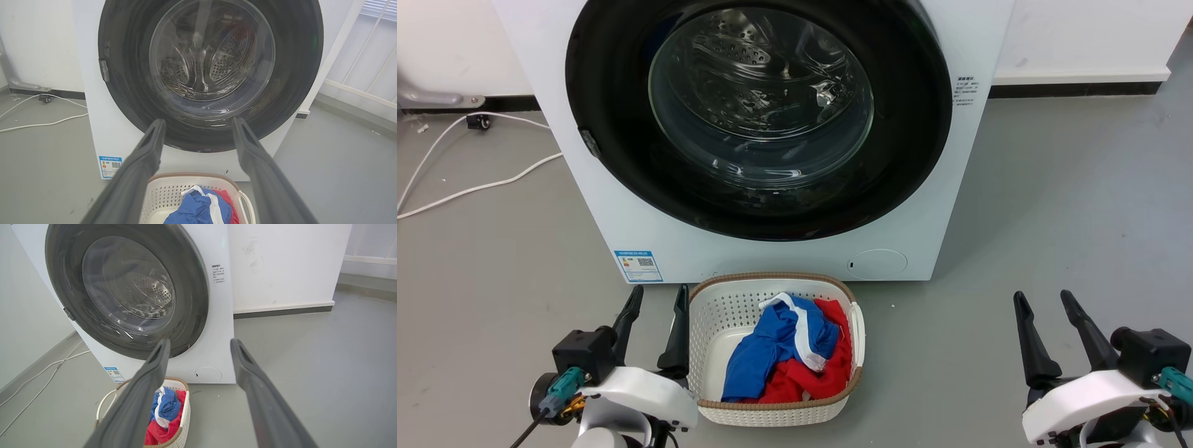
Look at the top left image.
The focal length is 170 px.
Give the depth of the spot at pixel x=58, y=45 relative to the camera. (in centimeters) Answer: Close to 89.6 centimeters.
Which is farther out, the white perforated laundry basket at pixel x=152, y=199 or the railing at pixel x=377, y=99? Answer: The railing is more distant.
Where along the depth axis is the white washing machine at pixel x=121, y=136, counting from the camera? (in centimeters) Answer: Depth: 50.9 centimeters.
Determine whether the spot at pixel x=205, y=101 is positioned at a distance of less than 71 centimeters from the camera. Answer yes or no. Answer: Yes
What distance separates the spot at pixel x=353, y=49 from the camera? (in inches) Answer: I'd estimate 53.3 inches.
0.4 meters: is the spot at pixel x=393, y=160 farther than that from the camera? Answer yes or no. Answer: Yes
